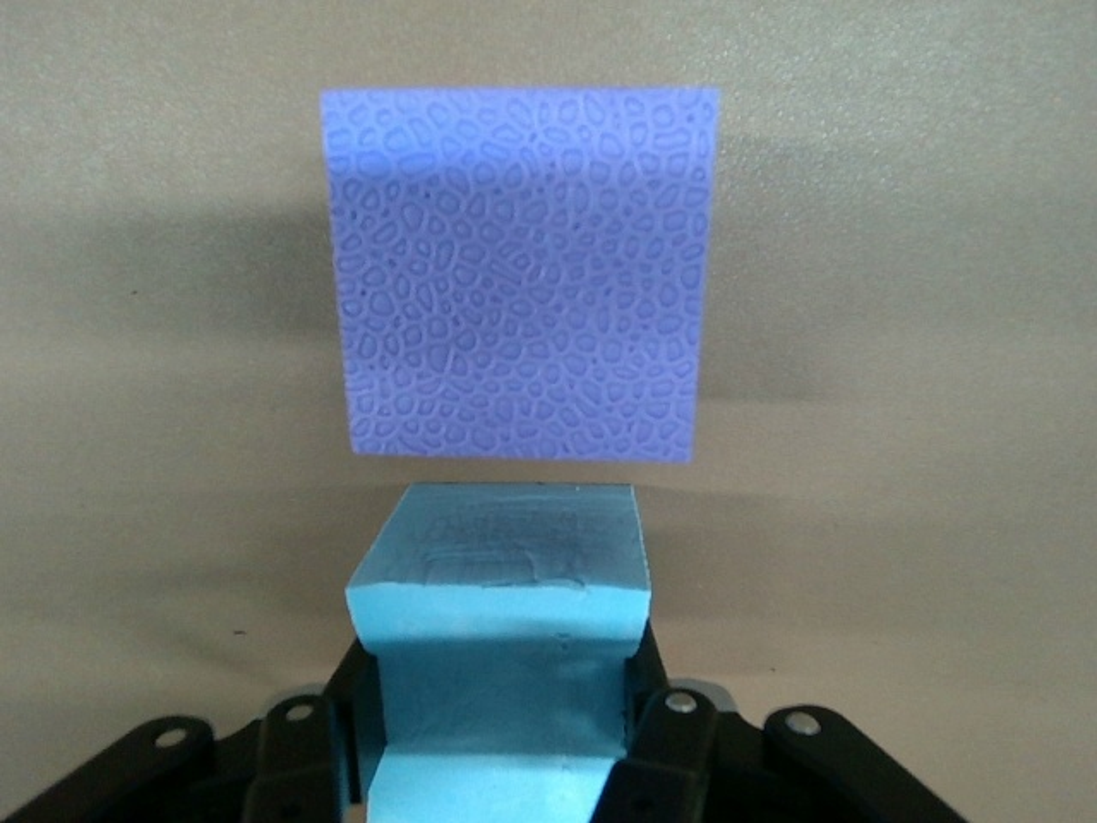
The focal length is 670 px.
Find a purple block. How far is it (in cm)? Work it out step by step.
Position in the image: (520, 230)
Edges: (336, 275), (703, 275)
Size in pixels = 703 − 336 = 367 px
Real size ≈ 8.5 cm
Distance = focal length × real size ÷ size in pixels = 670 × 8.5 ÷ 367 = 15.5 cm
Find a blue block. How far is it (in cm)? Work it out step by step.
Position in the image: (501, 599)
Edges: (376, 654), (631, 654)
Size in pixels = 631 − 376 = 255 px
Real size ≈ 5.3 cm
Distance = focal length × real size ÷ size in pixels = 670 × 5.3 ÷ 255 = 13.9 cm
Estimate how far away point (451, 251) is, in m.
0.15
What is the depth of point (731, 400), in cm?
17.5
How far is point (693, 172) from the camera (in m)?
0.15
